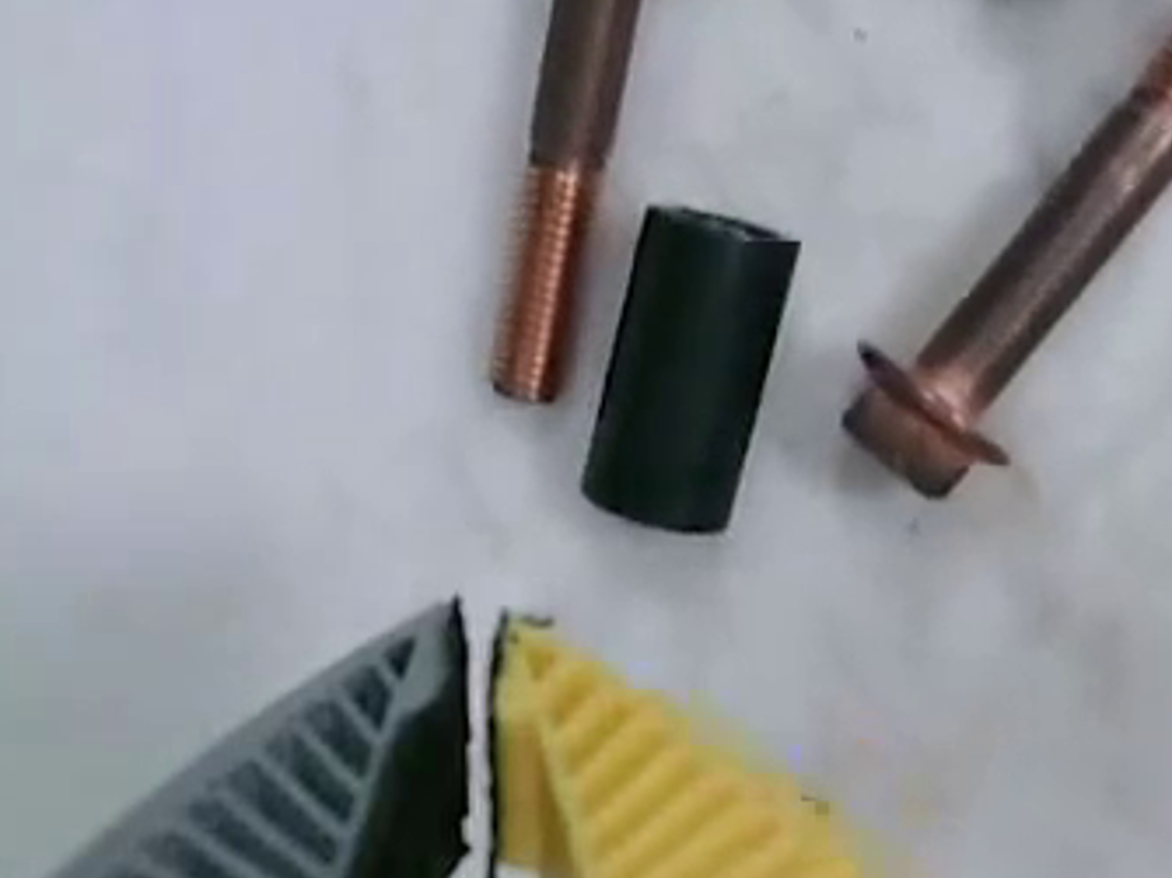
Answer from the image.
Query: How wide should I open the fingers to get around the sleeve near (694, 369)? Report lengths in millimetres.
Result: Close to 17 millimetres.
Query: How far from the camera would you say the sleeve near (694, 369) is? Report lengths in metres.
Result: Maybe 0.169 metres.
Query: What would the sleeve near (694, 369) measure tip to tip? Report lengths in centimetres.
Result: My estimate is 3.5 centimetres.
